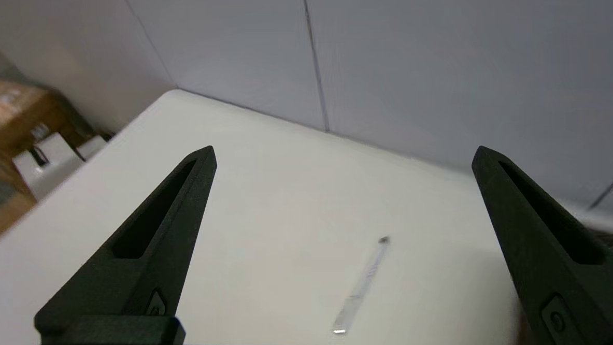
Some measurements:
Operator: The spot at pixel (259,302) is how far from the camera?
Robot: The camera is 447 millimetres from the spot at pixel (259,302).
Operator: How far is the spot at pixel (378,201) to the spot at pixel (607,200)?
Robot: I'd say 300 millimetres.
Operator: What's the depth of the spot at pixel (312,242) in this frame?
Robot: Around 493 millimetres.
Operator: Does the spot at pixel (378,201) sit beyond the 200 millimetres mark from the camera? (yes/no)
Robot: Yes.
